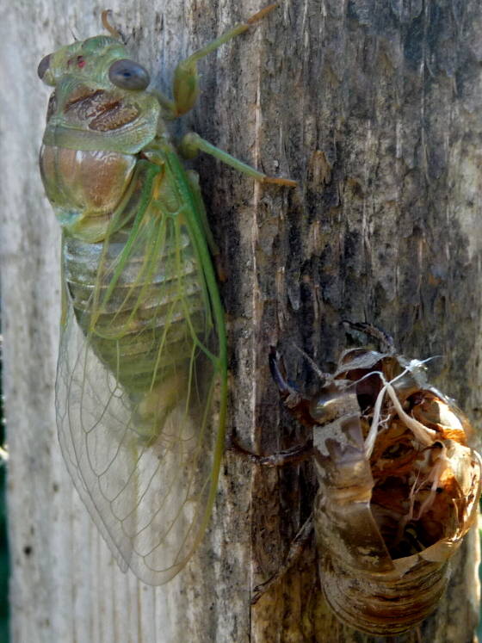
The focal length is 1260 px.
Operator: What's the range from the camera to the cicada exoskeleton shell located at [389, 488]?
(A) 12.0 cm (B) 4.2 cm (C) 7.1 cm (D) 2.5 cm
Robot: A
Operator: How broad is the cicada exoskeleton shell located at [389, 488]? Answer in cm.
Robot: 1.4 cm
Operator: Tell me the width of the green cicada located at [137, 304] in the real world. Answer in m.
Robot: 0.015 m
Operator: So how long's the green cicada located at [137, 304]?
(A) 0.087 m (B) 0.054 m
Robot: B
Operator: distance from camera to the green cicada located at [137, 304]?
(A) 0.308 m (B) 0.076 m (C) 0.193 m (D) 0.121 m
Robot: D
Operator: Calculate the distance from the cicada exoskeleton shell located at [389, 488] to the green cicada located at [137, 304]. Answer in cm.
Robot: 3.0 cm
